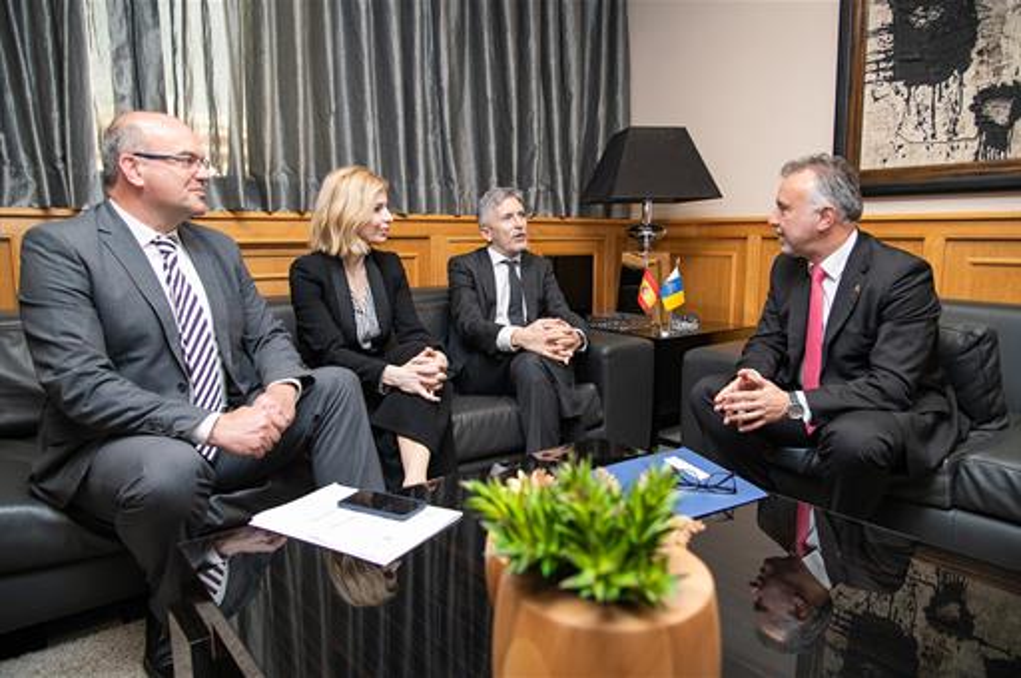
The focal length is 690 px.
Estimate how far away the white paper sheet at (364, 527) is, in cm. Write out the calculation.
Edge pixels: (250, 524), (462, 513)
Real size ≈ 38.5 cm
Size in pixels = √((462 - 250)² + (524 - 513)²) = 212 px
Distance from the camera = focal length × real size / size in pixels = 690 × 38.5 / 212 = 125.3 cm
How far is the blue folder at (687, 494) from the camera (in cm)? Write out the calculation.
Edge pixels: (605, 467), (766, 496)
Real size ≈ 34.1 cm
Size in pixels = √((766 - 605)² + (496 - 467)²) = 164 px
Distance from the camera = focal length × real size / size in pixels = 690 × 34.1 / 164 = 143.5 cm
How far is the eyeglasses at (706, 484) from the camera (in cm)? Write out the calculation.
Edge pixels: (679, 480), (736, 483)
Real size ≈ 12.2 cm
Size in pixels = √((736 - 679)² + (483 - 480)²) = 57 px
Distance from the camera = focal length × real size / size in pixels = 690 × 12.2 / 57 = 147.7 cm
